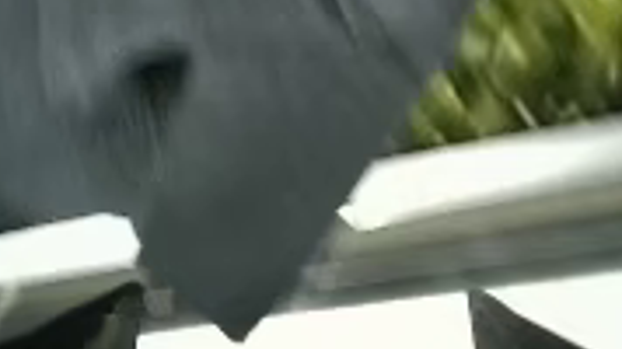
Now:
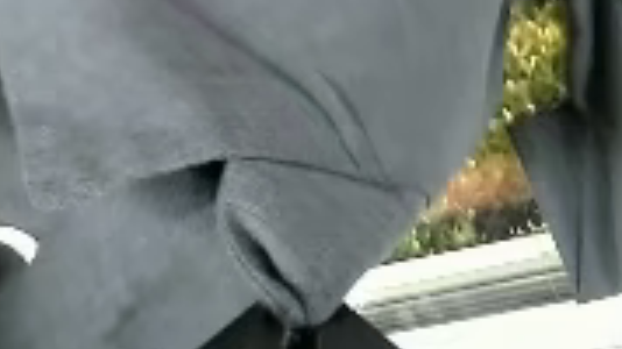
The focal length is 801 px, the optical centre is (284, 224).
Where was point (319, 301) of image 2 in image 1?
moved
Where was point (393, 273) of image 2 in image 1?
[429, 158]
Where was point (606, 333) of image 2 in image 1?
out of view
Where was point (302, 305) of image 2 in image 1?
moved
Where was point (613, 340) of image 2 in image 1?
out of view
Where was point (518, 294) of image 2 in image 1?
out of view
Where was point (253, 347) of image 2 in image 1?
on the gripper
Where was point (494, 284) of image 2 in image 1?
out of view
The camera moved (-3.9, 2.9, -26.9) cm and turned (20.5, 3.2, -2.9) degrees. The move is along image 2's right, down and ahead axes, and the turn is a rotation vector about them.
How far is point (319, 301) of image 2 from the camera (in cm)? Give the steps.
In image 1: it moved, so can't triangulate
Depth ≈ 13.5 cm
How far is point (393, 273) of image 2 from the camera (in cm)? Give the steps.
In image 1: (429, 158)
Lens distortion: small
With the camera's turn undone = (429, 158) rotated by (-20.5, -3.2, 2.9) degrees = (383, 456)
Shift in y = 456 - 273 = 183 px
Pixels from centre = 456 - 224 = 232 px
Depth = (focal length × move down - pixels from centre × move ahead) / shift = (801 × 2.9 - 232 × (-26.9)) / 183 = (2322.9 - (-6240.8)) / 183 = 8563.7 / 183 = 46.8 cm
